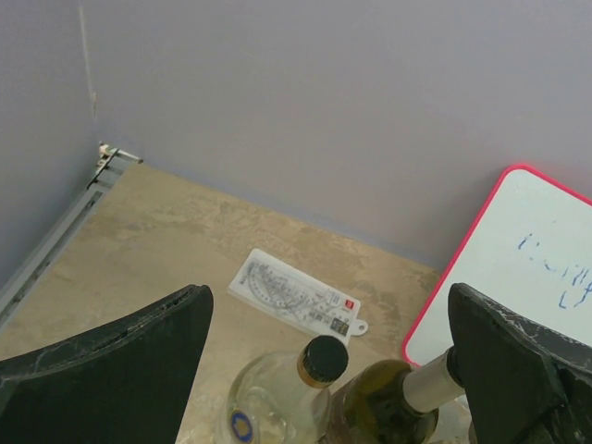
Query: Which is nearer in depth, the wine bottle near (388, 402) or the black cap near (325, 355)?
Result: The black cap
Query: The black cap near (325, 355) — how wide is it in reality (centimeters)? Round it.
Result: Roughly 3 centimeters
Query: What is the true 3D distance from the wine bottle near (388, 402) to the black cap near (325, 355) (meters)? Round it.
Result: Roughly 0.08 meters
